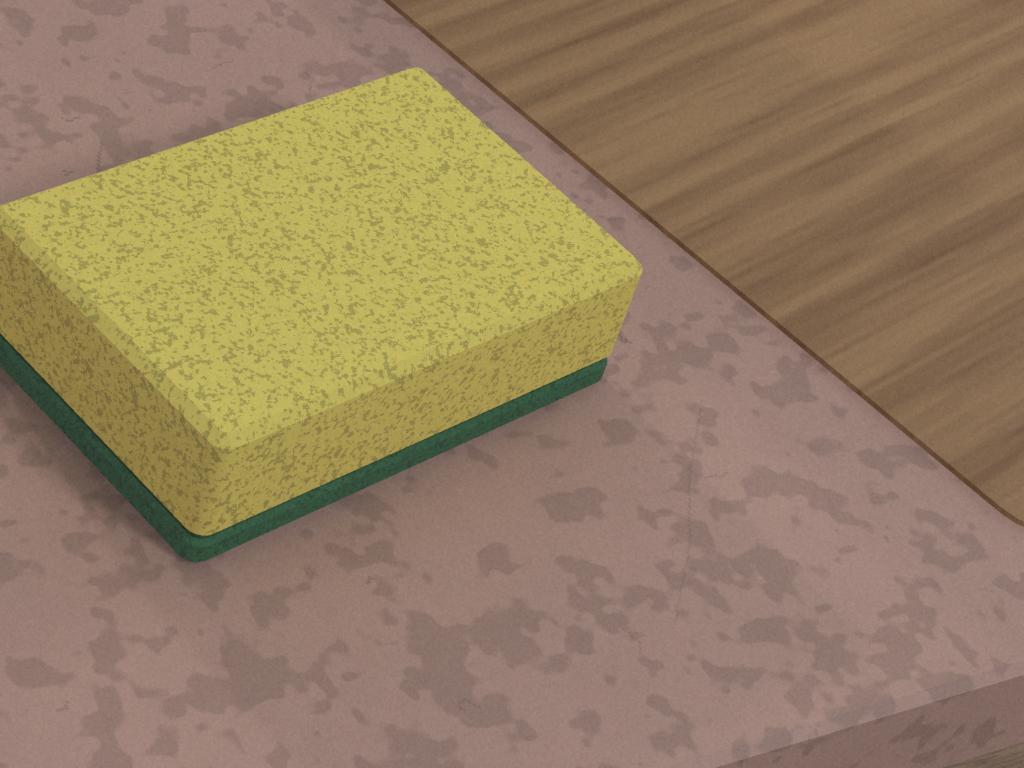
Give me the range from the camera to the sponge seen at (303, 306). Use centimetres.
Answer: 52.2
Which is closest to the camera between pixel (111, 263) and pixel (516, 82)?
Answer: pixel (111, 263)
Estimate how far from the lens pixel (234, 509) is. Use centimetres.
Answer: 50.6
At what distance from the camera does pixel (630, 89) appear (centimetres)?
Answer: 65.4
Taking depth into account, what's the distance between pixel (110, 375) and the sponge seen at (303, 306) (centimetres)?
Answer: 3.8
Roughly how far is pixel (234, 509) from pixel (111, 263) in the actual scene (centimetres)?
Answer: 5.1
How far back from the lens is pixel (246, 493) (centimetres)?
Answer: 50.6
What's the depth to pixel (110, 375) (centimetres)?
Answer: 50.8
